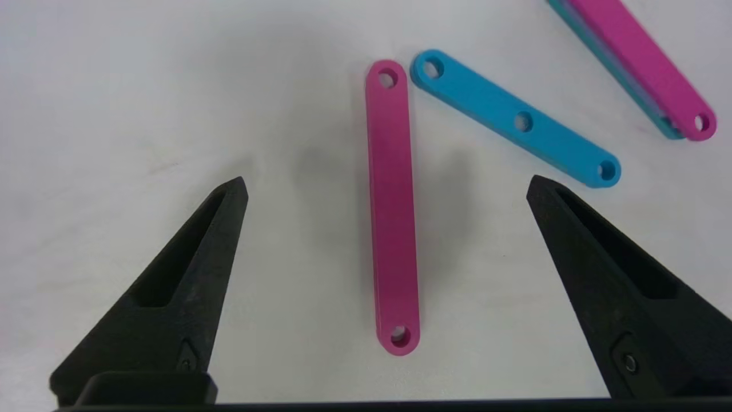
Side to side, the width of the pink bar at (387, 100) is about 2 centimetres.
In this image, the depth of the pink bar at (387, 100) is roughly 16 centimetres.
